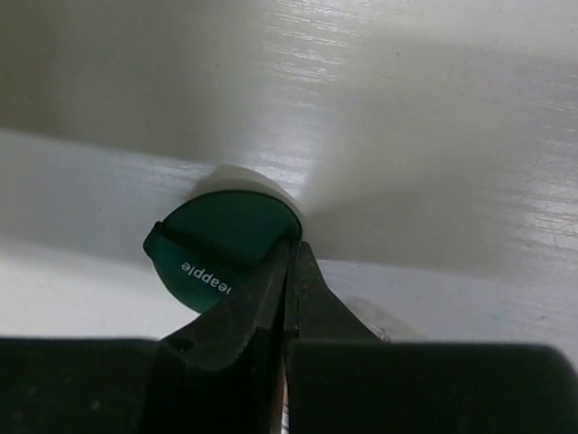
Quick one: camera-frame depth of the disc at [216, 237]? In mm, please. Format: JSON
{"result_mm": 151}
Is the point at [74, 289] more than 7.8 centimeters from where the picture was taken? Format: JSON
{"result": true}
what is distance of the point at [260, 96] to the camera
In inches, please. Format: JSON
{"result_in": 5.2}
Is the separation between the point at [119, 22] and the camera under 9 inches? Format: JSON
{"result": true}
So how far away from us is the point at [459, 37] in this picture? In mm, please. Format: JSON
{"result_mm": 111}
